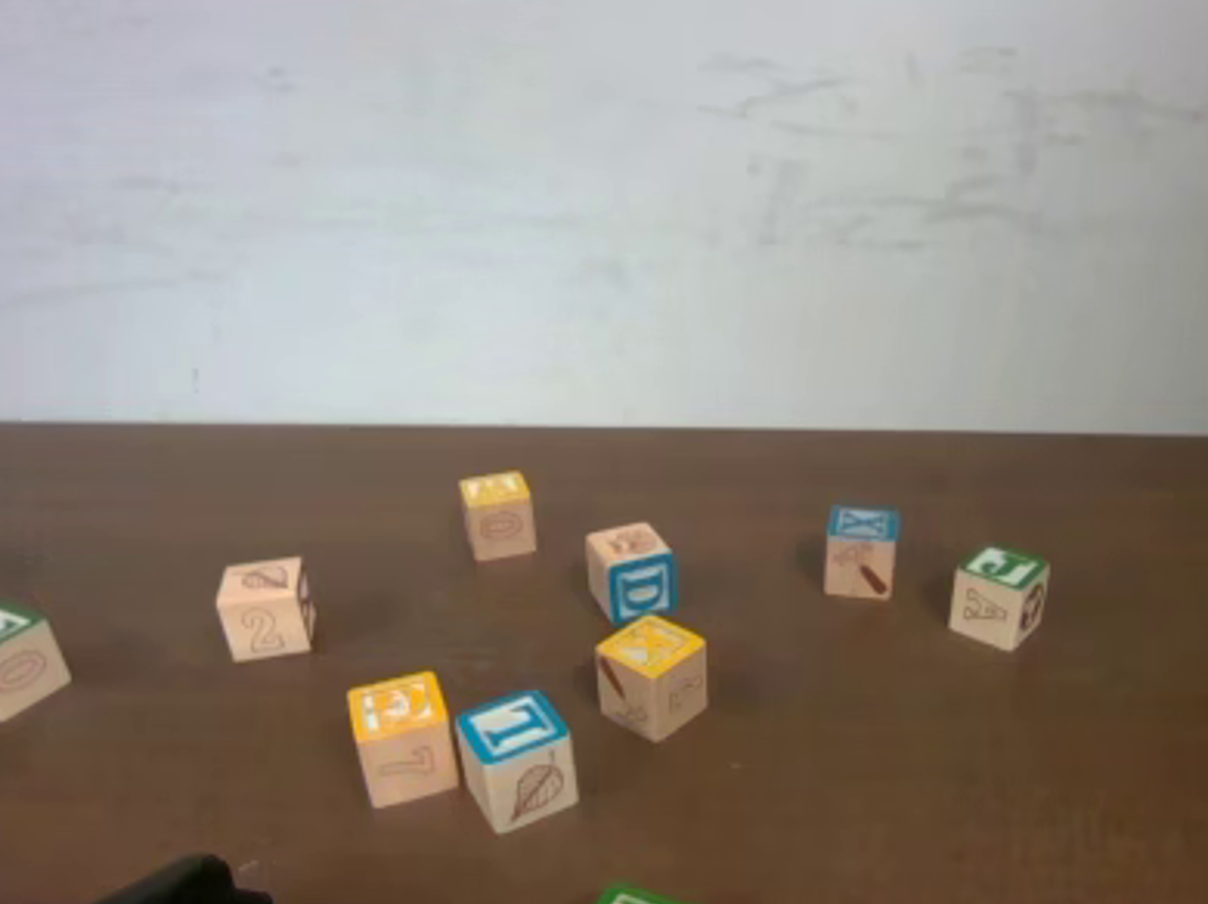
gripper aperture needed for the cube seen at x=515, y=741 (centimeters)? 3.6
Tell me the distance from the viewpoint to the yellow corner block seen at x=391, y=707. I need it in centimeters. 34.2
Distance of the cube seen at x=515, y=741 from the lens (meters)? 0.328
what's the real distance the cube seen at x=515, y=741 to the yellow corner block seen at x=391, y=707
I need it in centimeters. 4.8
